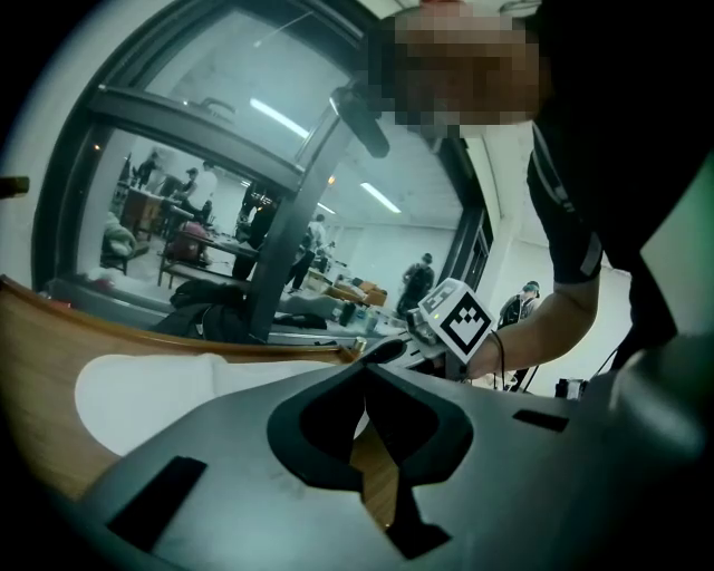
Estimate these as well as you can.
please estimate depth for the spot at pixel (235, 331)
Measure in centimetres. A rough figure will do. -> 43
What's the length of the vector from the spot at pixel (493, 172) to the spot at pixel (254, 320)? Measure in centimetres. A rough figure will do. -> 258
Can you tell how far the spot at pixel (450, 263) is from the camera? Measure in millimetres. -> 1712
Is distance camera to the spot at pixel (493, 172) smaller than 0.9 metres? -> no
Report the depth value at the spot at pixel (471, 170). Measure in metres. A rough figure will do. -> 1.18
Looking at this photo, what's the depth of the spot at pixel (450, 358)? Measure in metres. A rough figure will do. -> 0.16
